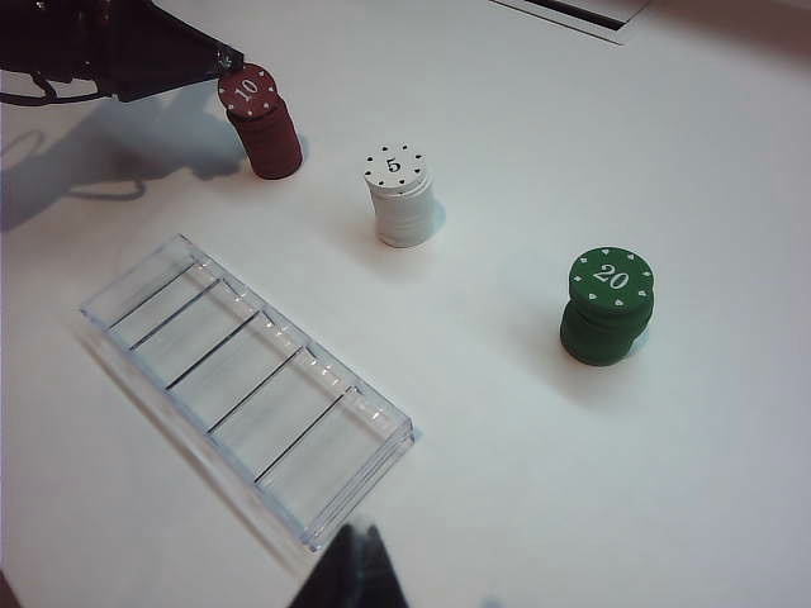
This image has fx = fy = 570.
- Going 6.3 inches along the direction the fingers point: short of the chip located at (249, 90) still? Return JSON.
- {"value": true}
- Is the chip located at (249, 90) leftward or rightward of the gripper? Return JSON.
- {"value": "left"}
